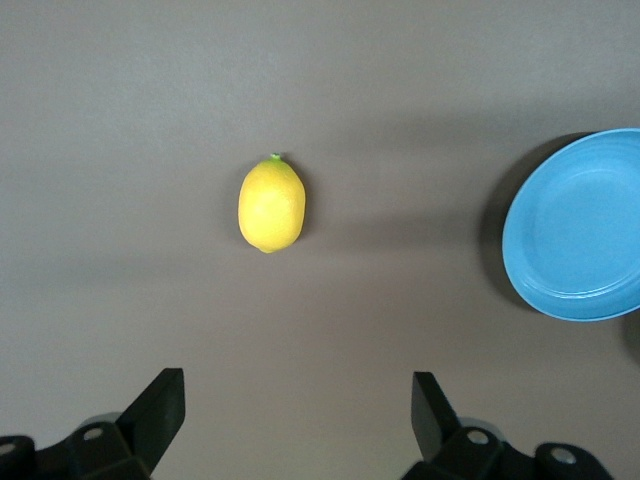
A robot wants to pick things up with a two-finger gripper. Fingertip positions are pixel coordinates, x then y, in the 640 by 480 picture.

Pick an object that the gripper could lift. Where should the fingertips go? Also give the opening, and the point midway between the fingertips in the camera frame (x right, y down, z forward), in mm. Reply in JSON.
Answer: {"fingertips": [[231, 197], [315, 209]], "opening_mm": 81, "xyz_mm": [-47, -39, 370]}

